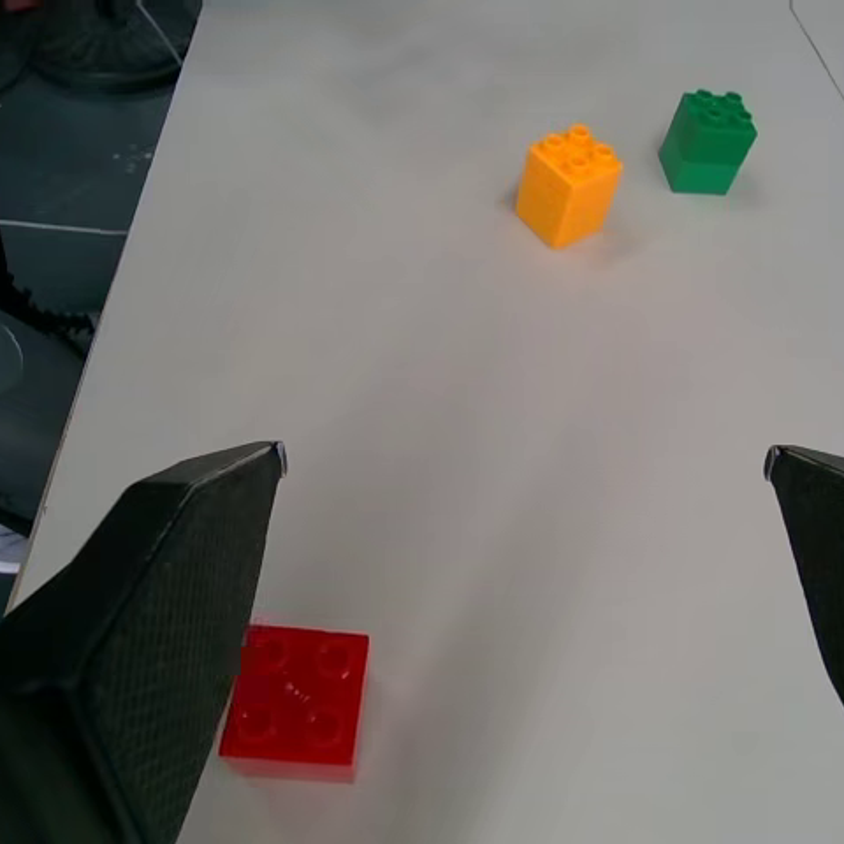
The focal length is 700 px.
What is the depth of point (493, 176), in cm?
33.8
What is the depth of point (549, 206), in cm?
30.2
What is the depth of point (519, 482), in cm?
24.4
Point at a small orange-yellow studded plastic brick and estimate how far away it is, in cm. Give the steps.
Position in the image: (570, 180)
Edge pixels: (545, 242), (587, 128)
Size in the image = sqrt((587 - 545)^2 + (242 - 128)^2) = 121 px
Actual size ≈ 5.0 cm
Distance = focal length * actual size / size in the image = 700 * 5.0 / 121 = 28.9 cm
